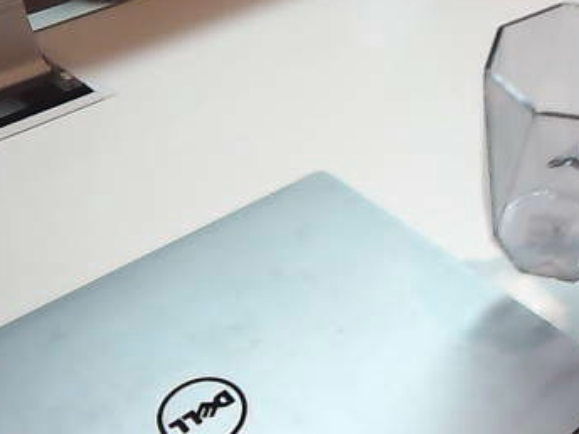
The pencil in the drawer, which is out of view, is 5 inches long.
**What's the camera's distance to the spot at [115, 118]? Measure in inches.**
approximately 23.2 inches

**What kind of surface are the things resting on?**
They are on a smooth, pale white tabletop.

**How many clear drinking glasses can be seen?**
Just one

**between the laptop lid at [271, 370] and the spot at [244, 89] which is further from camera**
the spot at [244, 89]

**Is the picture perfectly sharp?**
No, it looks somewhat soft and blurry.

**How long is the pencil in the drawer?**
The pencil in the drawer is 5 inches long.

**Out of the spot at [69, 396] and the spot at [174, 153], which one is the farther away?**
the spot at [174, 153]

